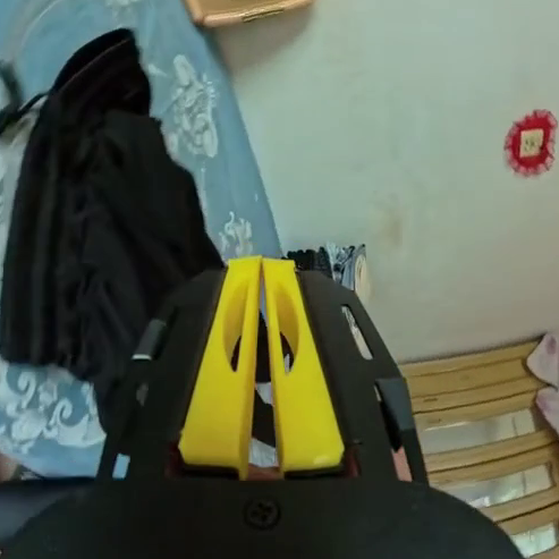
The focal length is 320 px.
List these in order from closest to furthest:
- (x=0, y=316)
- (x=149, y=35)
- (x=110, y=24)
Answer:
1. (x=0, y=316)
2. (x=110, y=24)
3. (x=149, y=35)

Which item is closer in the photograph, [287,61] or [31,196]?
[31,196]

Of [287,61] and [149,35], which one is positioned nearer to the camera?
[149,35]

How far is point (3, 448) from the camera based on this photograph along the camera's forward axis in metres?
0.205

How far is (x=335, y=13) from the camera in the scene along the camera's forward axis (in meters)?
0.791

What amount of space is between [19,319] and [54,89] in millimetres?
233

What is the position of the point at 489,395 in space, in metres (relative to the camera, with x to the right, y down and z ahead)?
(1.495, 0.820, 1.906)

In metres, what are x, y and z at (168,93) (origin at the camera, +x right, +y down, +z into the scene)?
(-0.225, -0.382, 0.563)

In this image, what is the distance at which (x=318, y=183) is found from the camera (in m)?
1.255

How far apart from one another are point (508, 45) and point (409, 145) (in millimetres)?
561

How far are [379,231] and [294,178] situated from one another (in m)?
0.477

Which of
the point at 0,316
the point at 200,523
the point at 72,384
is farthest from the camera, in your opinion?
the point at 72,384

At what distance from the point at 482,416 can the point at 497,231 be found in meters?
1.304

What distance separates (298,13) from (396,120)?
0.513 meters

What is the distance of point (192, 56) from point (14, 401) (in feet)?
2.711

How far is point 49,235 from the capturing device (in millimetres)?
259

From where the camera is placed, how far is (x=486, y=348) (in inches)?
83.86

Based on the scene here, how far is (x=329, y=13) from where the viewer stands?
79.2 cm

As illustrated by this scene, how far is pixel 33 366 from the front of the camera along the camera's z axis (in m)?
0.239

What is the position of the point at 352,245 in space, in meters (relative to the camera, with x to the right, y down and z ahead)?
(0.342, -0.159, 1.472)

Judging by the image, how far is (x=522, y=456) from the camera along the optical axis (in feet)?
5.153

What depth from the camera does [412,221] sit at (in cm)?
137.2
